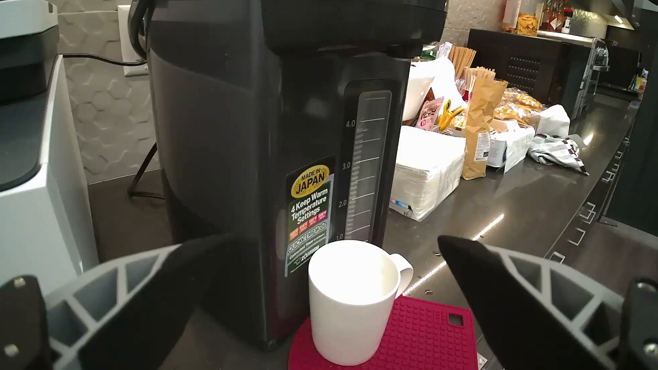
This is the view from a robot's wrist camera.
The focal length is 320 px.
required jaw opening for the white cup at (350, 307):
7 centimetres.
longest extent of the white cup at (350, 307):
11 centimetres.
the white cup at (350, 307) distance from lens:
25 centimetres.
